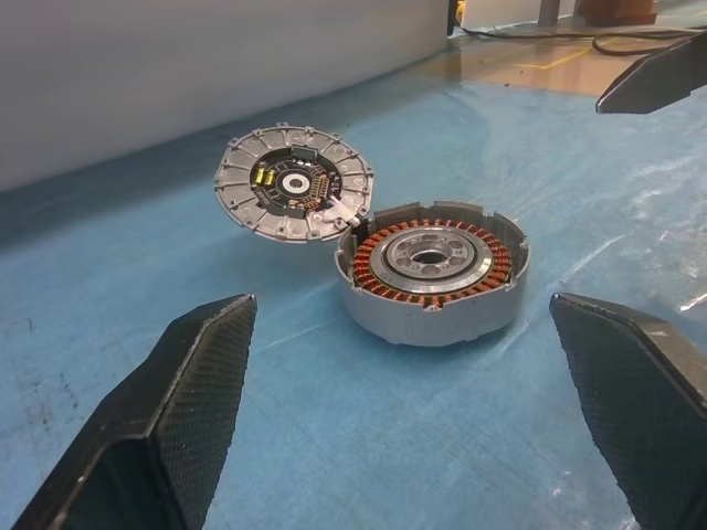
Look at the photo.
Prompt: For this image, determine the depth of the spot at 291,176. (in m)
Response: Somewhere near 0.255m.

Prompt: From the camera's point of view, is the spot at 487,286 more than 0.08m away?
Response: yes

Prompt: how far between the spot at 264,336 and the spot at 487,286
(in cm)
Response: 11.1cm

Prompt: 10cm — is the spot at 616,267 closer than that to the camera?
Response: no

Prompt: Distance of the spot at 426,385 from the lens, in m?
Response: I'd say 0.183m.

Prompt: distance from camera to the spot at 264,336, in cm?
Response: Roughly 22.0cm.

